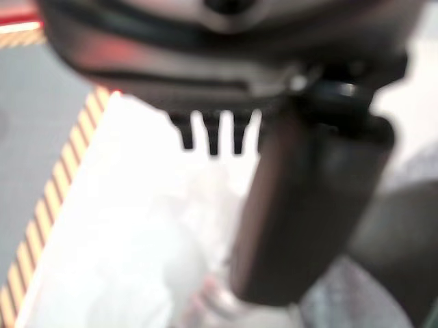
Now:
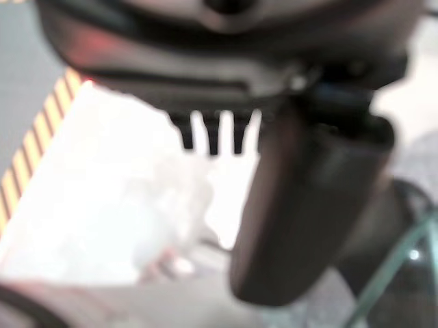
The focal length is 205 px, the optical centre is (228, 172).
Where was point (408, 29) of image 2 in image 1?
on the gripper
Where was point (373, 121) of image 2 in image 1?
on the gripper
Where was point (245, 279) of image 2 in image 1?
on the gripper
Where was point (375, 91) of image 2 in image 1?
on the gripper
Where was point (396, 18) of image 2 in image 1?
on the gripper
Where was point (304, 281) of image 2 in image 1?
on the gripper
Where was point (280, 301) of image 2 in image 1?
on the gripper
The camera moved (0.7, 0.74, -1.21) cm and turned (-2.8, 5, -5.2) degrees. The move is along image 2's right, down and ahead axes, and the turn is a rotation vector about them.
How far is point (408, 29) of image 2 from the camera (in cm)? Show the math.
In image 1: it moves with the camera, so can't triangulate
Depth ≈ 3.8 cm
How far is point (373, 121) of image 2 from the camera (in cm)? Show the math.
In image 1: it moves with the camera, so can't triangulate
Depth ≈ 5.4 cm
